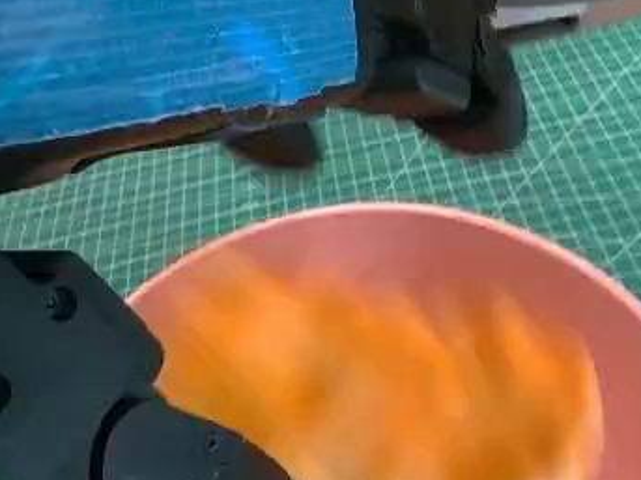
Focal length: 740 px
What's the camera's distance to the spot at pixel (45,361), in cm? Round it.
I'd say 9 centimeters.
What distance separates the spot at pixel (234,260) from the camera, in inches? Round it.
9 inches from the camera.
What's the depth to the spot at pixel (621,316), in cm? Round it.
The spot at pixel (621,316) sits about 21 centimeters away.
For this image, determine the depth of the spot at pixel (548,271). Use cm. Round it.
Looks like 22 centimeters.
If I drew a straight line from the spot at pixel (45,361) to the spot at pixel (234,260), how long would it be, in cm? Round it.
Somewhere around 15 centimeters.
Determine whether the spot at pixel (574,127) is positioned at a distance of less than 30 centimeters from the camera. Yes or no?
no
